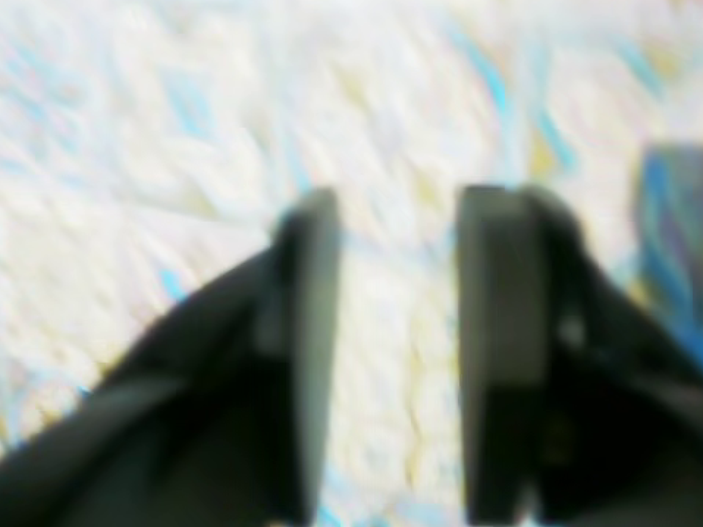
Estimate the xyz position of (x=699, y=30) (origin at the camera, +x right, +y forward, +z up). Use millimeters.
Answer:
(97, 214, 65)

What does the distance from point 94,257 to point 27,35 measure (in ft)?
0.32

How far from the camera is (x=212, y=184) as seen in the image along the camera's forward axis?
31.8 cm

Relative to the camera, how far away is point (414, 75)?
0.26m

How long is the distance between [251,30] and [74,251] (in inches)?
5.46

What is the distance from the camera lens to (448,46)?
255 millimetres

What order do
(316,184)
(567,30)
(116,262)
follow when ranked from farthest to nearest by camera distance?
(116,262), (316,184), (567,30)

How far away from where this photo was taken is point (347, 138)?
0.28 m

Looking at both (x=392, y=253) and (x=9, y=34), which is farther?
(x=9, y=34)

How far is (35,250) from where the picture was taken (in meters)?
0.38

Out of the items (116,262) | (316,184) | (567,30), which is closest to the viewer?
(567,30)

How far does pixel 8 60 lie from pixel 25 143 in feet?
0.12

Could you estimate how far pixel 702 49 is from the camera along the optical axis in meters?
0.21

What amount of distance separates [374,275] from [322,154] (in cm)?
4.7

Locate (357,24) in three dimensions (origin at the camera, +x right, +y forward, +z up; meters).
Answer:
(0.003, 0.271, 0.080)

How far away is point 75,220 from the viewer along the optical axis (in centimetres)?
36.3

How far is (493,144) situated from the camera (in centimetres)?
25.3

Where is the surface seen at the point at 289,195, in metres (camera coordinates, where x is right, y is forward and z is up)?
(-0.022, 0.299, 0.025)

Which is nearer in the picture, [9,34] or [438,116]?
[438,116]

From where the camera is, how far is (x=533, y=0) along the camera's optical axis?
0.782 ft

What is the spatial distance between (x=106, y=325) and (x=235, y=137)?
11.5 centimetres

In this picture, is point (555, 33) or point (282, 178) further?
point (282, 178)

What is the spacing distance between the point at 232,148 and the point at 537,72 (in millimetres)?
123
